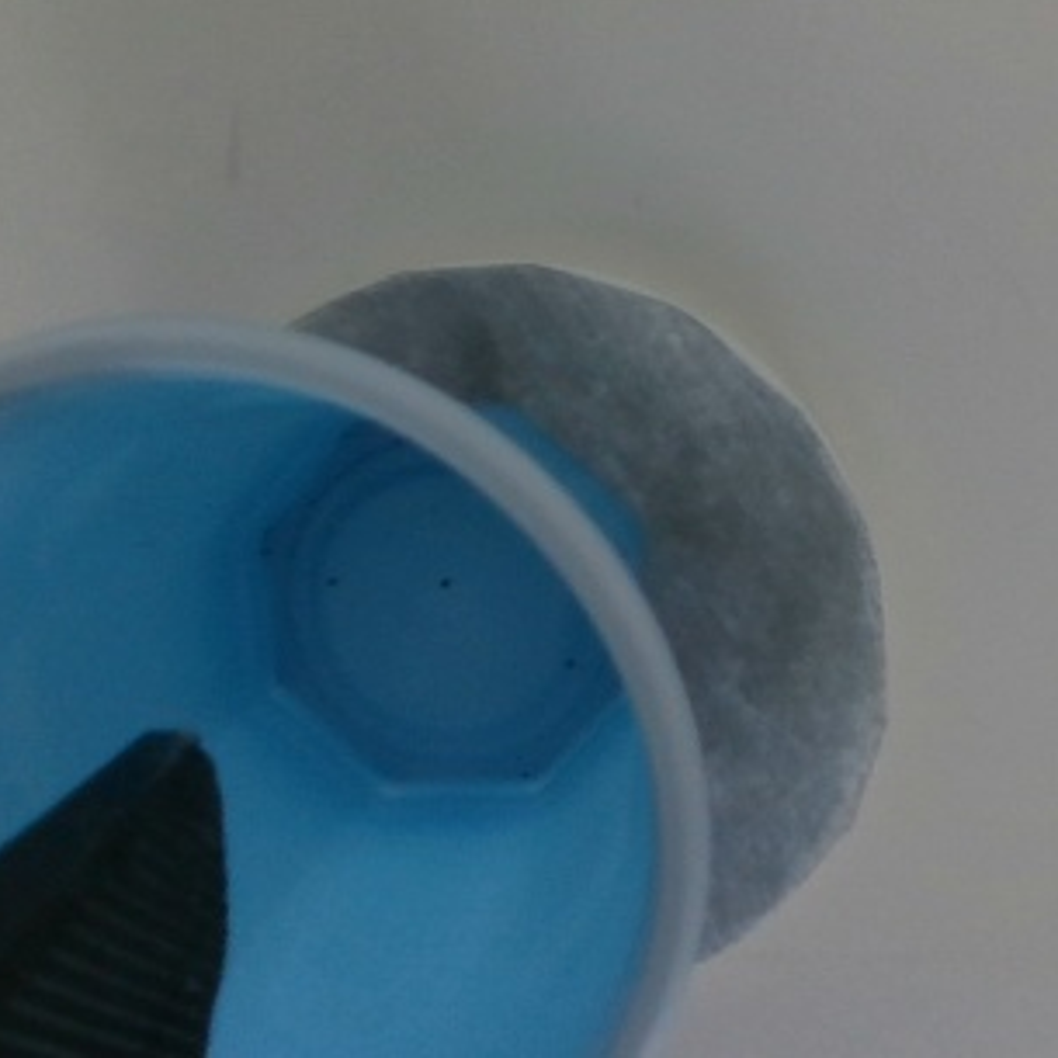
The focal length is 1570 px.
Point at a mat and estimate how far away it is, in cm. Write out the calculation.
Location: (764, 574)
Edges: (482, 267), (848, 823)
Span in the image = √((848 - 482)² + (823 - 267)²) = 666 px
Physical span ≈ 8.1 cm
Distance = focal length × physical span / span in the image = 1570 × 8.1 / 666 = 19.1 cm
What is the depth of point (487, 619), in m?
0.188
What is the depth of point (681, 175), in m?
0.182
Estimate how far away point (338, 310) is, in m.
0.191
